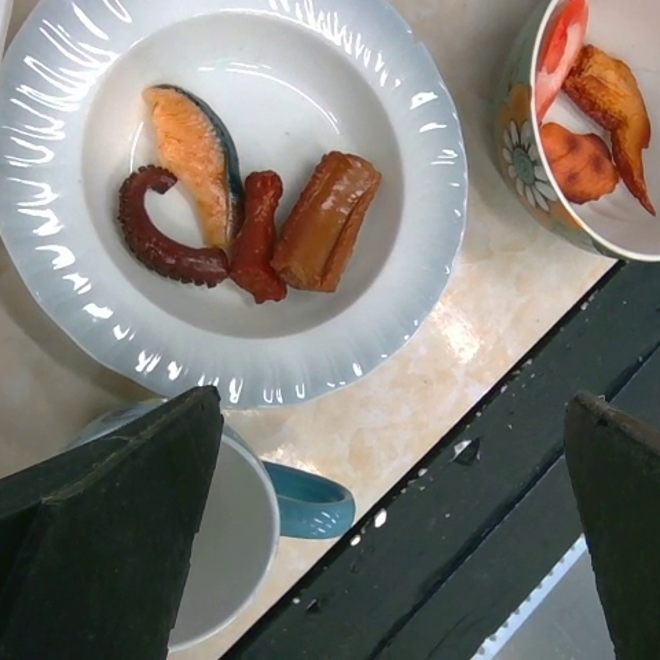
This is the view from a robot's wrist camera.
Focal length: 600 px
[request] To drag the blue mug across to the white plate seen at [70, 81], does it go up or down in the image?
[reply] Up
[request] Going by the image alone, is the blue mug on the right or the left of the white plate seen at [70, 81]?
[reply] Right
